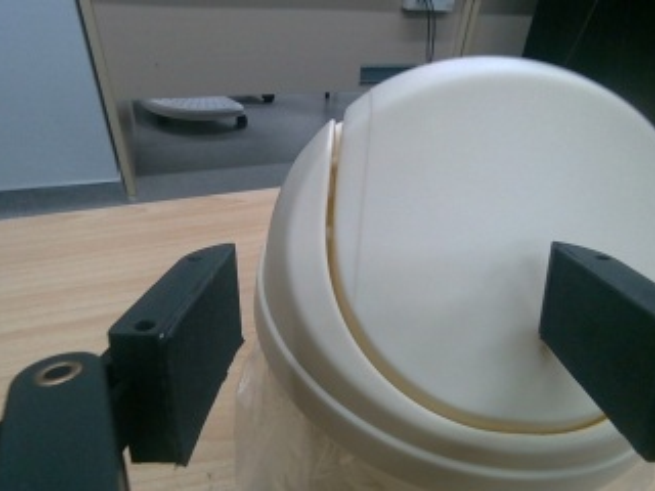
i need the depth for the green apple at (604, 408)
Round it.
Not in the image

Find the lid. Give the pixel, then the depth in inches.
(486, 277), 4 inches

